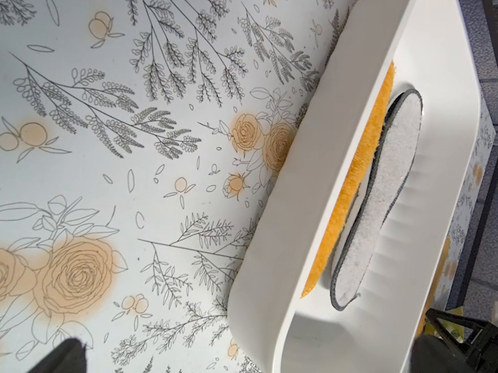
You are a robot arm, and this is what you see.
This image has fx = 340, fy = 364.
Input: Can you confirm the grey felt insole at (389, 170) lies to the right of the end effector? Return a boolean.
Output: true
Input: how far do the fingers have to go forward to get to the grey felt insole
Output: around 271 millimetres
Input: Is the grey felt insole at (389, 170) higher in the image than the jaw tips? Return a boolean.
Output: true
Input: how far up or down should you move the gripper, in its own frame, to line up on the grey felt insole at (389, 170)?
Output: down 91 millimetres
